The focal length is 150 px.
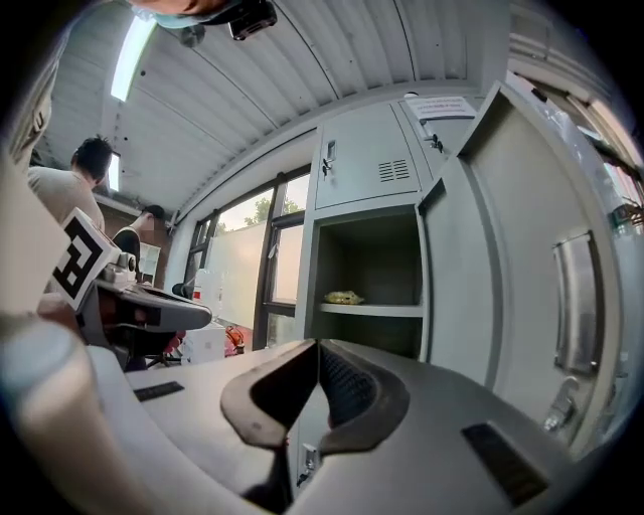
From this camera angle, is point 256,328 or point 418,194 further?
point 256,328

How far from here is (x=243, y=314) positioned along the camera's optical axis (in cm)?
155.3

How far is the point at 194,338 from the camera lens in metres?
0.844

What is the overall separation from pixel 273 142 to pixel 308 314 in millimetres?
1803

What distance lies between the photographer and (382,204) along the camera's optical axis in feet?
1.005

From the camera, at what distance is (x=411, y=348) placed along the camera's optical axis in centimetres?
50.8

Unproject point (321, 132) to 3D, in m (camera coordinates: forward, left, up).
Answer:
(0.475, 0.003, 0.488)

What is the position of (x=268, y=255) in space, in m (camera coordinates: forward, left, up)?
(1.416, 0.521, 0.048)

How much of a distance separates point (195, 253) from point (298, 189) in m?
2.547

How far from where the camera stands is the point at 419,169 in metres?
0.282

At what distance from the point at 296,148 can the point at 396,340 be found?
179.6 centimetres

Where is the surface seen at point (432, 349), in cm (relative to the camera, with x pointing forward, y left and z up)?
(20.1, -18.4, -14.9)

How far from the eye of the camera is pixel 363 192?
0.336 m

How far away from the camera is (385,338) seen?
0.583m

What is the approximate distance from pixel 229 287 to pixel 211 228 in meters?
1.366

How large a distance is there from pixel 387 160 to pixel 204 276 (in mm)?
1389

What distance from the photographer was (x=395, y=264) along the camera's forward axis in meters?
0.632

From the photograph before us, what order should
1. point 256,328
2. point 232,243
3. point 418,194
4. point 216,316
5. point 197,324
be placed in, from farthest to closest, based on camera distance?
point 232,243
point 256,328
point 216,316
point 418,194
point 197,324

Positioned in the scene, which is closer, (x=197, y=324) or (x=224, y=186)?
(x=197, y=324)

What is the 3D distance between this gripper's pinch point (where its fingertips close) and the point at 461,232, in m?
0.206

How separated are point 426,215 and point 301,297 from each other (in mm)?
317

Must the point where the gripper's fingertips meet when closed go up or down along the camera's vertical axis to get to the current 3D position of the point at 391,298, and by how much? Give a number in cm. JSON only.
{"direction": "down", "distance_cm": 10.8}

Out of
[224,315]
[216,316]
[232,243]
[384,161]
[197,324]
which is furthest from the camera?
[232,243]

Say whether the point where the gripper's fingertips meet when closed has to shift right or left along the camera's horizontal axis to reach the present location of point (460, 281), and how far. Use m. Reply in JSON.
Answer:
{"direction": "right", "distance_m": 0.189}

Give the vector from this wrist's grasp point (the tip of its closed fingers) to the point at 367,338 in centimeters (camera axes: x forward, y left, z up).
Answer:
(51.1, -20.9, -29.1)

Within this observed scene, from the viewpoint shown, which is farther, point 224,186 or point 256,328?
point 224,186

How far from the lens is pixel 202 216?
2.671 m
